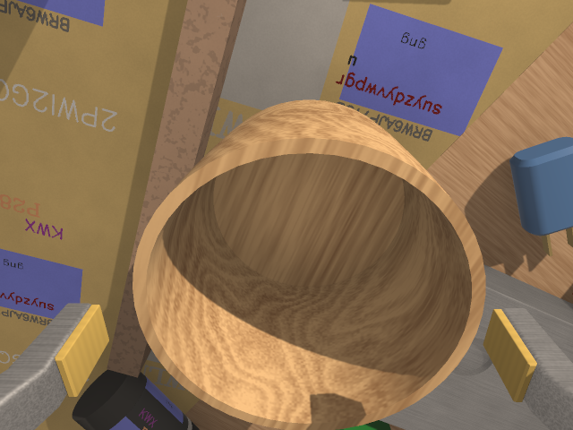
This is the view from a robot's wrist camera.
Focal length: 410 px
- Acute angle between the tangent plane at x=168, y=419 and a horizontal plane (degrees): 84 deg
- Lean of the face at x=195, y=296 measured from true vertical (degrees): 2 deg
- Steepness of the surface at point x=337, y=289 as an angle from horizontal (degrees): 86 deg
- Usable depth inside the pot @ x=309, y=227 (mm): 91 mm
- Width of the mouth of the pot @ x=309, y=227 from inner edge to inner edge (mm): 110 mm
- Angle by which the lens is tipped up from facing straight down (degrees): 24 deg
